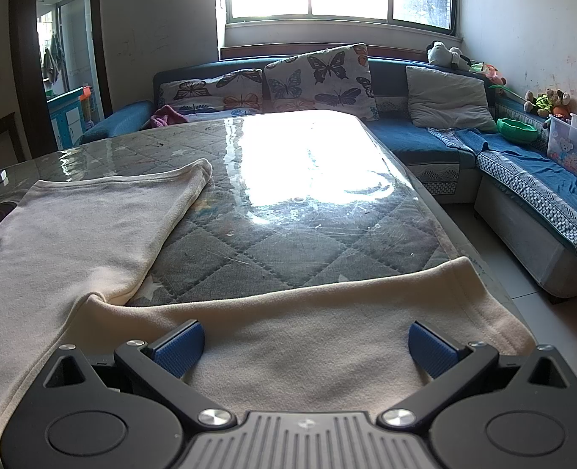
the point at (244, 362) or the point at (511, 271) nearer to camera point at (244, 362)
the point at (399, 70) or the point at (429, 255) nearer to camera point at (429, 255)
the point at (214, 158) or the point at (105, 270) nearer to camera point at (105, 270)
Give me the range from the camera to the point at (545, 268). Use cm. 94.0
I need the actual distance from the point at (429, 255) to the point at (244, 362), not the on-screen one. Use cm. 14.5
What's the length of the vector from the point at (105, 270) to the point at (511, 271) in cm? 143.0
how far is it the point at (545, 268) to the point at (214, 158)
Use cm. 126.9
